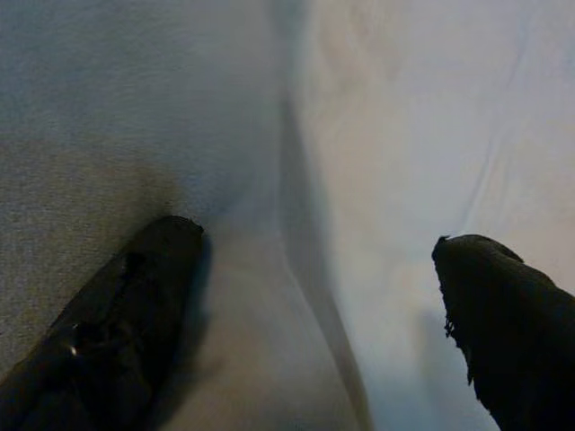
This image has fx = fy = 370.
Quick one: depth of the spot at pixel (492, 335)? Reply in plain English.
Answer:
In this image, the depth of the spot at pixel (492, 335) is roughly 75 mm.
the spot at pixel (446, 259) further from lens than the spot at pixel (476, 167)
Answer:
No.
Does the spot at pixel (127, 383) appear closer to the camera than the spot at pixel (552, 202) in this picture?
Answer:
Yes.
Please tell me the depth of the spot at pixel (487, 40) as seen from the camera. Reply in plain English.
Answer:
The estimated depth of the spot at pixel (487, 40) from the camera is 244 mm.
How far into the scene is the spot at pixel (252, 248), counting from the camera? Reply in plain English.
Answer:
The spot at pixel (252, 248) lies at roughly 117 mm from the camera.
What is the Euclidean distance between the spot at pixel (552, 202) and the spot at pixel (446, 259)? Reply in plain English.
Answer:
The spot at pixel (446, 259) lies at a distance from the spot at pixel (552, 202) of about 131 mm.
